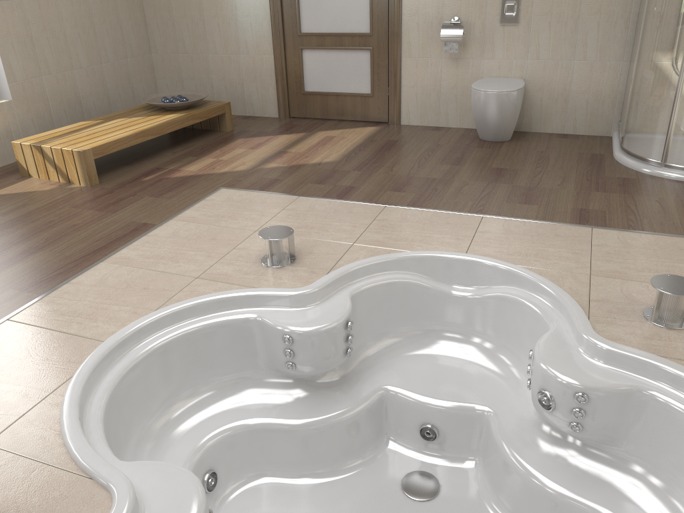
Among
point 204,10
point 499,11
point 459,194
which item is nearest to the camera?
point 459,194

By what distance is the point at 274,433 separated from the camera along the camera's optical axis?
2225mm

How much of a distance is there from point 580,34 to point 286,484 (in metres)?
3.40

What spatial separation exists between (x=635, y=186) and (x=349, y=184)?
157 centimetres

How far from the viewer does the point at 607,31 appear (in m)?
3.87

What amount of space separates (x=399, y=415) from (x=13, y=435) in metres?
1.37

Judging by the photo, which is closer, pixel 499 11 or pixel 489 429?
pixel 489 429

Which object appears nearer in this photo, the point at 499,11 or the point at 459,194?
the point at 459,194

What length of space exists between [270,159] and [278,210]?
92 centimetres

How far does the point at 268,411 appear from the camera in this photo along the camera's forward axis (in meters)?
2.27

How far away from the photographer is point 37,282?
2448mm

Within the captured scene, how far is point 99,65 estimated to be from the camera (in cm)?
468

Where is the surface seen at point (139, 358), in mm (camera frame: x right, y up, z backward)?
(-696, -351, -2040)

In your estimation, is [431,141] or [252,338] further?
[431,141]

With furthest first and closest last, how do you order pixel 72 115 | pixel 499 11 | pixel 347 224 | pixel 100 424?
1. pixel 72 115
2. pixel 499 11
3. pixel 347 224
4. pixel 100 424

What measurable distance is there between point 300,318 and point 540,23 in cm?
294

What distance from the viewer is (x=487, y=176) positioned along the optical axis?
345cm

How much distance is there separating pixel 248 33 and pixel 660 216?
3.41 meters

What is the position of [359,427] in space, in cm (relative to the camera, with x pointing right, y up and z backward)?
(7, -67, -230)

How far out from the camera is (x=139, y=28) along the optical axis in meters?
5.04

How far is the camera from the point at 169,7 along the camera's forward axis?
16.3 feet

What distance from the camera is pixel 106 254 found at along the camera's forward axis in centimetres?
267

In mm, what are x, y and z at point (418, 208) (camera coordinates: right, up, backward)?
(391, 244, -3029)
